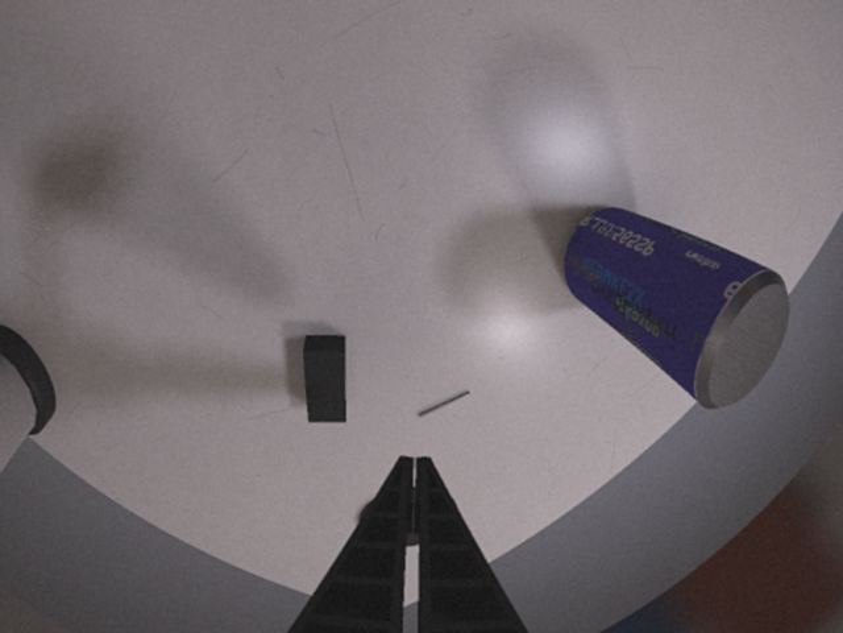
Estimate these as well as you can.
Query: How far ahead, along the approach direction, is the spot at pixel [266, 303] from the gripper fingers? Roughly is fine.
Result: ~7 cm.
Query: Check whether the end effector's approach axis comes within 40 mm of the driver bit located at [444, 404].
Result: Yes.
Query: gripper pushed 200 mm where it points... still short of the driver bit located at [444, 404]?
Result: No.
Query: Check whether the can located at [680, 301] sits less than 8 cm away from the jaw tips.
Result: No.
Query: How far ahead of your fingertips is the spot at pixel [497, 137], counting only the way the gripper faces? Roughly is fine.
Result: ~7 cm.
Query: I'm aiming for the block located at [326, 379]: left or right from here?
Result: Left.
